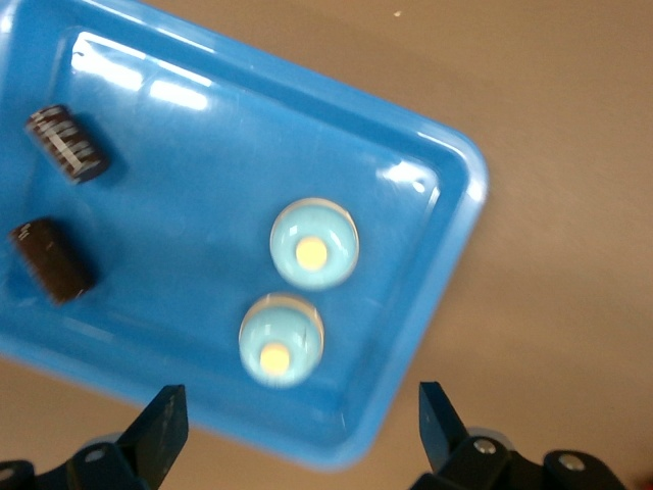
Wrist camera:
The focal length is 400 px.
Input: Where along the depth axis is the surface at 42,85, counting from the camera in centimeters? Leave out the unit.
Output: 27.6
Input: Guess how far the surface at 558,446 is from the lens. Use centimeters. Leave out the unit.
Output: 32.5
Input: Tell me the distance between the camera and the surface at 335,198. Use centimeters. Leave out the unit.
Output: 28.9
